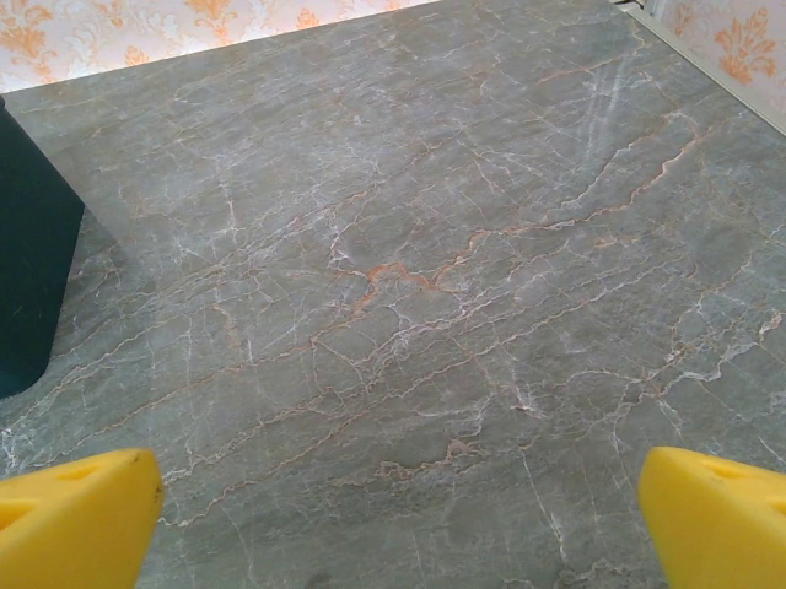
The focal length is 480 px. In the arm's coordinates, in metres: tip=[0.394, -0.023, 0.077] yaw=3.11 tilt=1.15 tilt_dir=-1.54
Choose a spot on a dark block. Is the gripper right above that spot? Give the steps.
Dark block: at (27, 282)
Where the gripper would land: (427, 542)
Error right in the image ≈ -0.159 m
Error up in the image ≈ 0.094 m
Image right, in the arm's axes = (cos(yaw), sin(yaw)) = (cos(3.11), sin(3.11)) = (-1.000, 0.032)
Image up, in the arm's axes = (-sin(yaw), cos(yaw)) = (-0.032, -1.000)
Move = error right × image right + error up × image up = -0.159 × (-1.000, 0.032) + 0.094 × (-0.032, -1.000) = (0.156, -0.099) m
Goal = tip + move = (0.394, -0.023) + (0.156, -0.099) = (0.550, -0.122) m
Length of the move = √(0.156² + (-0.099)²) = 0.185 m
Lined up (within 0.02 m)? 0.185 ≥ 0.02, so no
